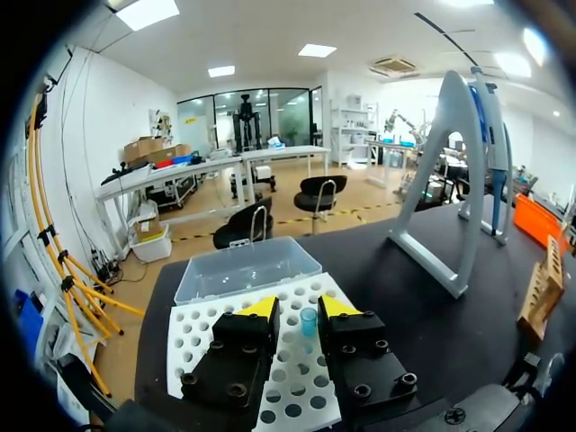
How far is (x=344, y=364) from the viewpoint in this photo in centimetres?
6.6

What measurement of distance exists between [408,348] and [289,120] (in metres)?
5.961

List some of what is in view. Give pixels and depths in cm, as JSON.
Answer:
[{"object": "white perforated tip box", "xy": [193, 342], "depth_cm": 9.1}]

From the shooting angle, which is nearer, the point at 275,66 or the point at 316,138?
the point at 275,66

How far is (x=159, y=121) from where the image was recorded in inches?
111.50

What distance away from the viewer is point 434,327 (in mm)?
147

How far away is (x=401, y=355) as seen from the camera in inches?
5.07

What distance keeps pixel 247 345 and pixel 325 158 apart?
1.748 metres

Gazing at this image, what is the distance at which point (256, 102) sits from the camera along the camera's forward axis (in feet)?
15.049

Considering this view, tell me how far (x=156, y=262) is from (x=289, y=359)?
1877mm

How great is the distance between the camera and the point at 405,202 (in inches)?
10.23

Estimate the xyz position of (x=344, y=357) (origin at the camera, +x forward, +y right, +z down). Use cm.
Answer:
(6.9, 2.1, 5.9)

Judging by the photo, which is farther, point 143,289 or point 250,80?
point 250,80

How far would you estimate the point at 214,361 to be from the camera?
2.49 inches

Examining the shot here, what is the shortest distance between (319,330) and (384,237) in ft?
0.831

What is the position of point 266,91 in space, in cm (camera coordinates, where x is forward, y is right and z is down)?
(449.2, -89.6, -389.0)

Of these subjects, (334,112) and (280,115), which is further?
(280,115)

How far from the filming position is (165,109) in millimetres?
3103
